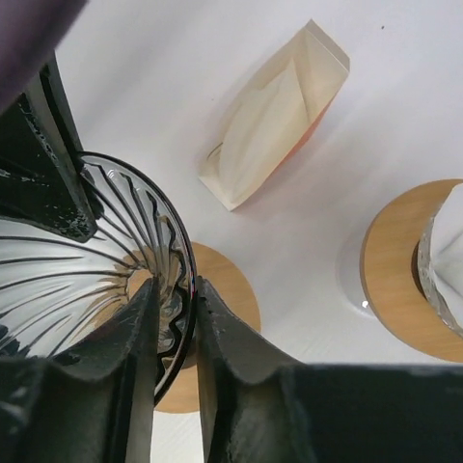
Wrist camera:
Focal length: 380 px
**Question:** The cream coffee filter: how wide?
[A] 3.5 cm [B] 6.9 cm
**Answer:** [B]

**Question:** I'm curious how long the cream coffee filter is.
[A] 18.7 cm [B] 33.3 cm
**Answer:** [A]

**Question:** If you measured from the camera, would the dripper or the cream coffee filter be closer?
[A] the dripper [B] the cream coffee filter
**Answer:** [A]

